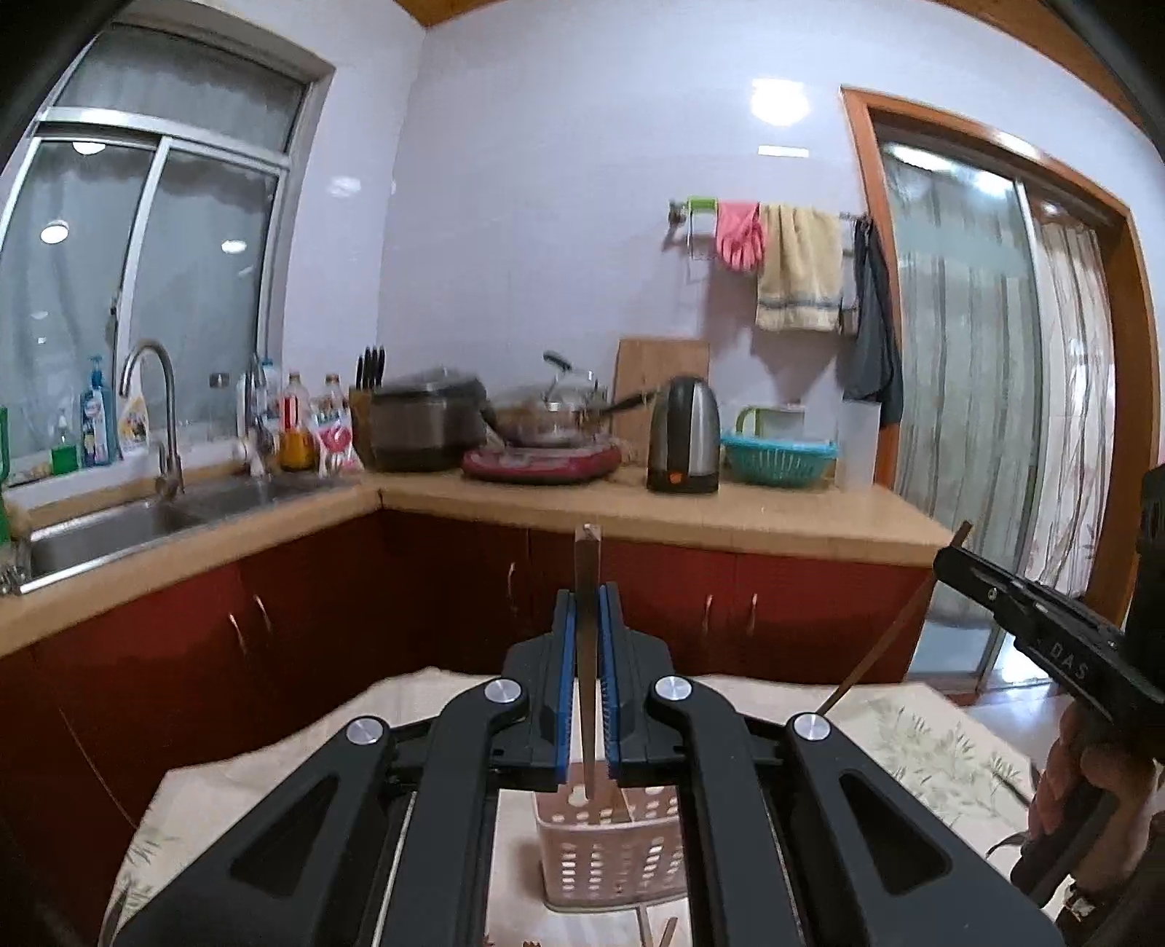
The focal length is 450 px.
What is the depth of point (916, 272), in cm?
108.0
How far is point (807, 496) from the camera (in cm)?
86.6
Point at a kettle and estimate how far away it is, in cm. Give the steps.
Pixel: (686, 438)
Opposite edges: (649, 433), (719, 435)
Apparent size = √((719 - 649)² + (435 - 433)²) = 70 px
Physical size ≈ 13.9 cm
Depth = focal length · physical size / apparent size = 450 · 13.9 / 70 = 89.4 cm
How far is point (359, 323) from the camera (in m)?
1.401
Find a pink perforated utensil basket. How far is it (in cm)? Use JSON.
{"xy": [611, 852], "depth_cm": 21.6}
